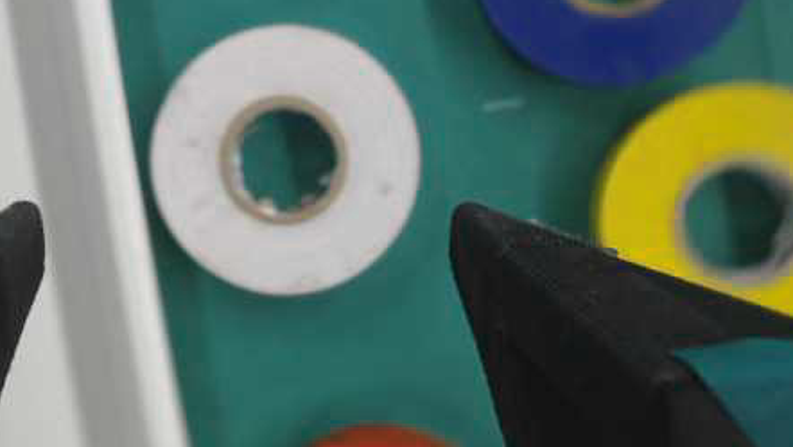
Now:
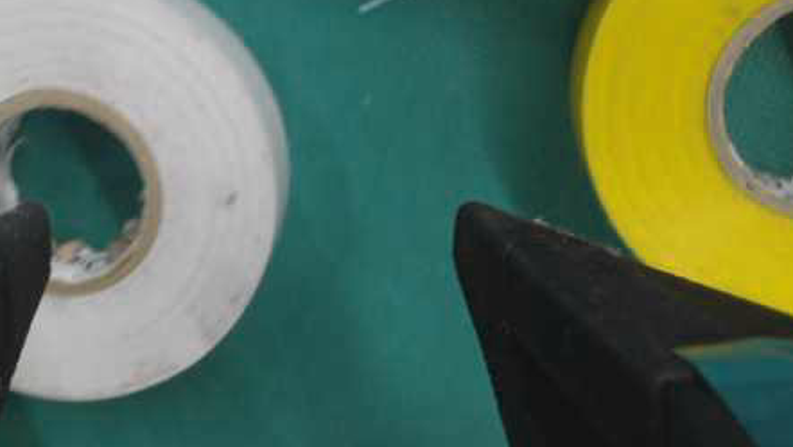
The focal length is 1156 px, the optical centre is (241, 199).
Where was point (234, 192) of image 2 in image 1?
[389, 187]
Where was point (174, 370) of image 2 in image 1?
[320, 286]
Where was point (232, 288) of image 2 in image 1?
[371, 243]
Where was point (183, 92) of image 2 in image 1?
[377, 121]
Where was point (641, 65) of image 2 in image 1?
[641, 174]
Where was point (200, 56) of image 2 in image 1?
[393, 103]
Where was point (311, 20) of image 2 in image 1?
[453, 105]
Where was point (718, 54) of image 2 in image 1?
[685, 179]
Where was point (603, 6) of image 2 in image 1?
[628, 137]
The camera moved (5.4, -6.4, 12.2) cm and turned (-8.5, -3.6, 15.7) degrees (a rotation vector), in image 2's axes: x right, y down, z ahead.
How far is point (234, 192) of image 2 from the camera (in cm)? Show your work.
Match in image 1: (389, 187)
Lens distortion: small
With the camera's turn undone = (389, 187) rotated by (8.5, 3.6, -15.7) degrees = (433, -36)
Shift in y = -36 - 192 = -228 px
Pixels from centre = -36 - 199 = -235 px
Depth = (focal length × move down - pixels from centre × move ahead) / shift = (1156 × (-6.4) - (-235) × 12.2) / (-228) = (-7398.4 - (-2867)) / (-228) = -4531.4 / (-228) = 19.9 cm
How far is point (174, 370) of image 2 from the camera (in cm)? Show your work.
Match in image 1: (320, 286)
Lens distortion: small
With the camera's turn undone = (320, 286) rotated by (8.5, 3.6, -15.7) degrees = (390, 81)
Shift in y = 81 - 370 = -289 px
Pixels from centre = 81 - 199 = -118 px
Depth = (focal length × move down - pixels from centre × move ahead) / shift = (1156 × (-6.4) - (-118) × 12.2) / (-289) = (-7398.4 - (-1439.6)) / (-289) = -5958.8 / (-289) = 20.6 cm
